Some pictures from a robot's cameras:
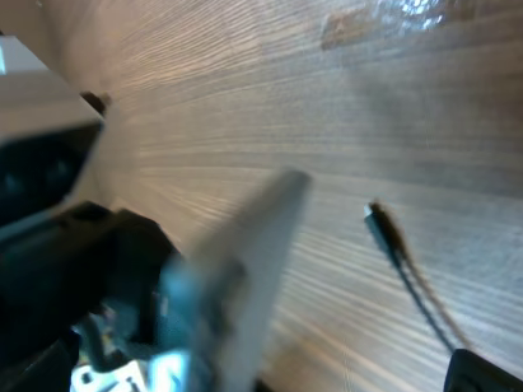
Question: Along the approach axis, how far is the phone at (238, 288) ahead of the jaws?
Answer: about 1.2 centimetres

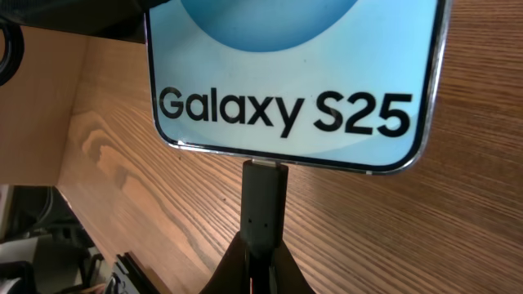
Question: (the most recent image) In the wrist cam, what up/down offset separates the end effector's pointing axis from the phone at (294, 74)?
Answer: 6.1 centimetres up

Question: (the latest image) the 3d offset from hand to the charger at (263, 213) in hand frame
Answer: 0.2 centimetres to the right, 2.3 centimetres up and 1.2 centimetres back

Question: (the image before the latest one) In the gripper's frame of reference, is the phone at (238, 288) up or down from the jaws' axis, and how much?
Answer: 1.4 centimetres up

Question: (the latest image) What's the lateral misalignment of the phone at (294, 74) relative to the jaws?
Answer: 0.8 centimetres to the right

